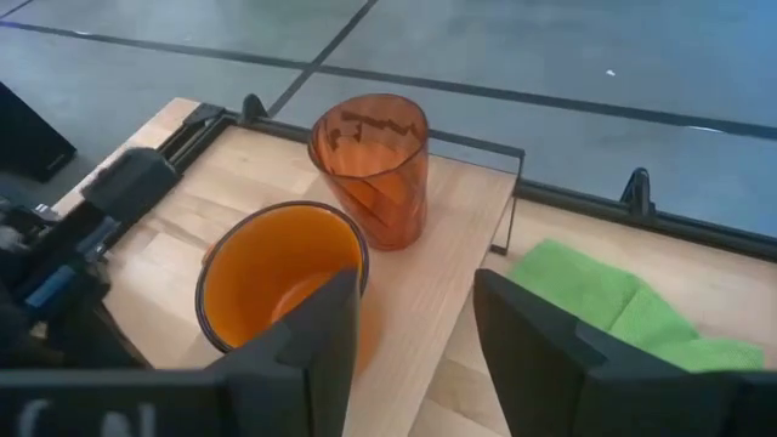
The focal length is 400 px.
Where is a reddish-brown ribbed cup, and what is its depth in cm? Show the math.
Pixel: (369, 164)
Opposite edges: (368, 95), (368, 240)
Apparent span = 240 - 95 = 145 px
Actual span: about 12.1 cm
Distance from the camera = focal length * actual span / apparent span = 400 * 12.1 / 145 = 33.4 cm
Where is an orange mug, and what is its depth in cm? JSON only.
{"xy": [279, 273], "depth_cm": 31.5}
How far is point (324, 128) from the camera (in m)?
0.305
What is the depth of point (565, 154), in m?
1.702
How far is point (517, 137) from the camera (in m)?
1.821
